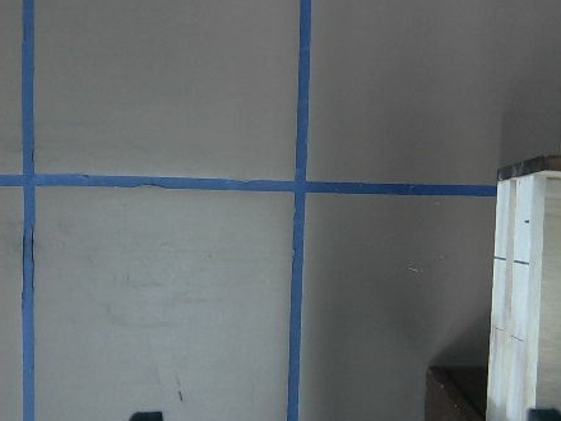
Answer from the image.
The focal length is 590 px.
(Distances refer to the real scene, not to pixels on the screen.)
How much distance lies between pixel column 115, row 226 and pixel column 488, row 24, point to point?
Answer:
38 centimetres.
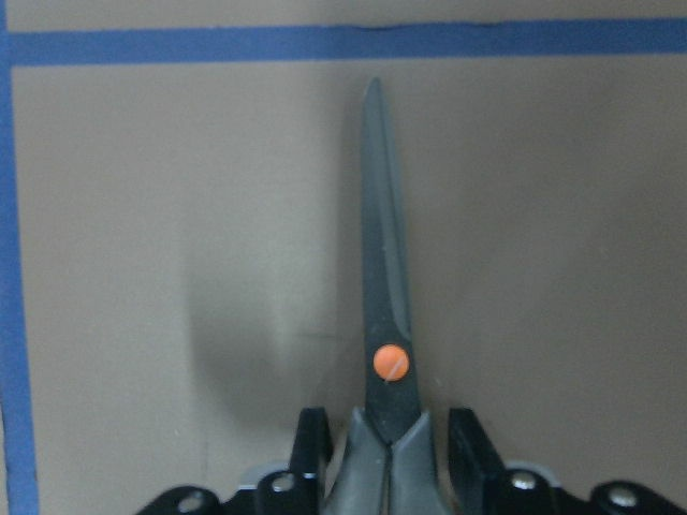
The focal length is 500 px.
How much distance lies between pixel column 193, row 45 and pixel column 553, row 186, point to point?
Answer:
11 centimetres.
